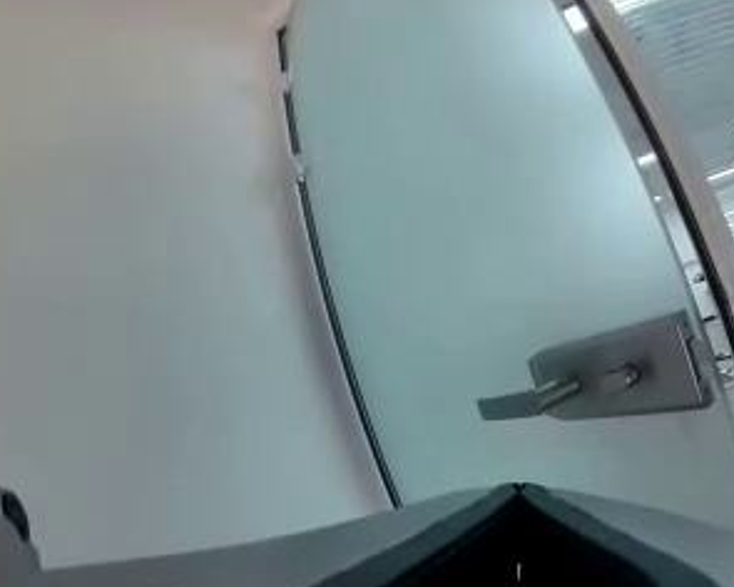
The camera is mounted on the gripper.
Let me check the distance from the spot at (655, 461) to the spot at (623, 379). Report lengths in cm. About 9.1 cm
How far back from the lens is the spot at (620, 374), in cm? About 24.8 cm
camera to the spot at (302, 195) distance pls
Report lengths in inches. About 44.8 in
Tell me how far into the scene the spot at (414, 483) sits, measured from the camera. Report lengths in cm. About 80.5 cm
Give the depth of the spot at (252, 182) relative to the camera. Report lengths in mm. About 1096 mm
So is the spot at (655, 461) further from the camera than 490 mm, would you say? Nope
